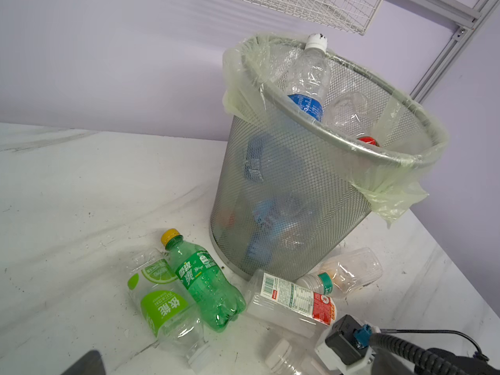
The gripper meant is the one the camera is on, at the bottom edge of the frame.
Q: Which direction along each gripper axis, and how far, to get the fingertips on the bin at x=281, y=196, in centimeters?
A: 5.4 right; 3.6 down; 23.4 forward
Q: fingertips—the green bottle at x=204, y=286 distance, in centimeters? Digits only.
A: 27.6
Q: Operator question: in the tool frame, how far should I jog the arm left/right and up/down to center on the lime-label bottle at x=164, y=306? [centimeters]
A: 9.0 left; 15.2 down
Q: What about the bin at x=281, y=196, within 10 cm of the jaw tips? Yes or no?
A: No
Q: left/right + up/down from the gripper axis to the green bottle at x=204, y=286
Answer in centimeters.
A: 4.5 left; 15.5 down
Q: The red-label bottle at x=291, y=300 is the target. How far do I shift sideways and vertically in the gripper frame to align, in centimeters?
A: 7.7 right; 18.4 down
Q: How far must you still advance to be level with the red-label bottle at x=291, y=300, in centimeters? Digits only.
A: 22.6
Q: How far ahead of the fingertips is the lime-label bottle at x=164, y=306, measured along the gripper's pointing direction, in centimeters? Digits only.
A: 18.6
